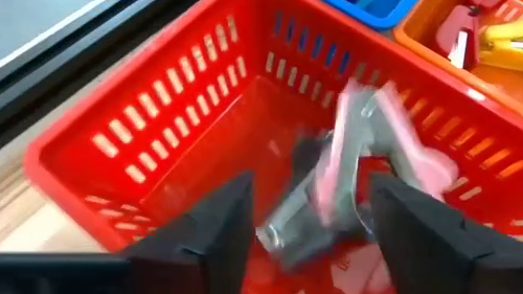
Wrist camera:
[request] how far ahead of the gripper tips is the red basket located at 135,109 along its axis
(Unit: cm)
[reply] 2
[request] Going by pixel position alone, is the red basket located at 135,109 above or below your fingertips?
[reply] above
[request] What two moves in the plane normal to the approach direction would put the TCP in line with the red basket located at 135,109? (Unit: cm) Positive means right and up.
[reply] -6, 2
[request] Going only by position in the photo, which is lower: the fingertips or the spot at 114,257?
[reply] the spot at 114,257
